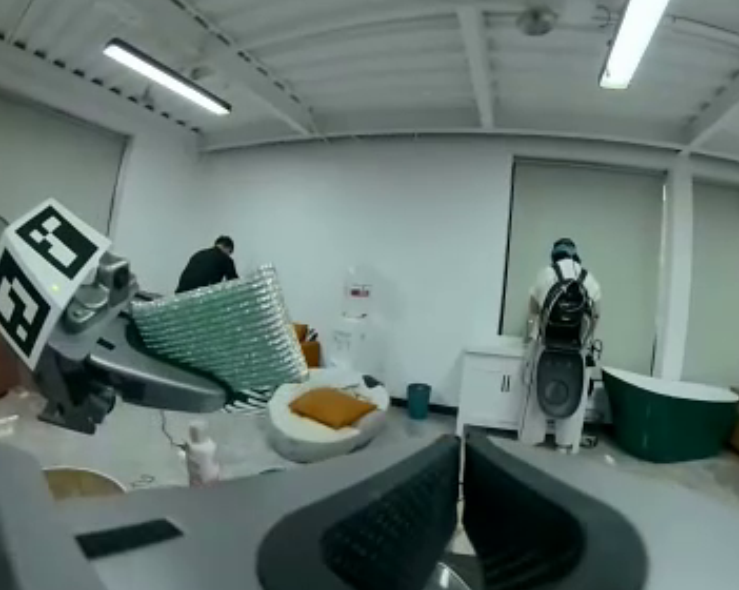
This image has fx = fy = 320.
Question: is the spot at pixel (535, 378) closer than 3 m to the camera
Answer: yes

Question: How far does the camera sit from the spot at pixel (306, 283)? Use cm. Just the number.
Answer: 359.8

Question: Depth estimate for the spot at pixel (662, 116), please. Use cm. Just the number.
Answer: 178.7

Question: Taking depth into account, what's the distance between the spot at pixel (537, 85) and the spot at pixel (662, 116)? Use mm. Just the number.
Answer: 1231

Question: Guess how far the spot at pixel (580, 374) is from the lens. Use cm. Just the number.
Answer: 172.7

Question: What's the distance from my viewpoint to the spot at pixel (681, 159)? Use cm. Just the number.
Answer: 194.0

